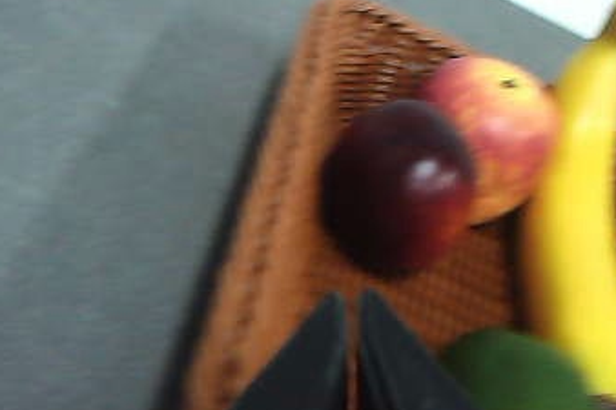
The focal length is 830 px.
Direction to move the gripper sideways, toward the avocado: right.
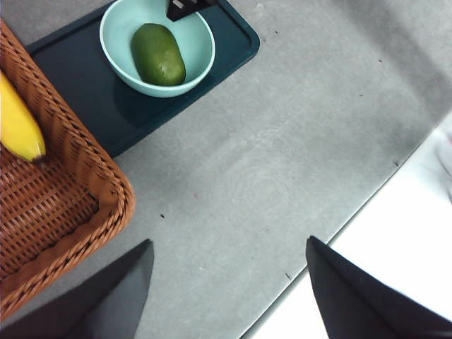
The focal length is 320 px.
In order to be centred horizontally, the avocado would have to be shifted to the right.
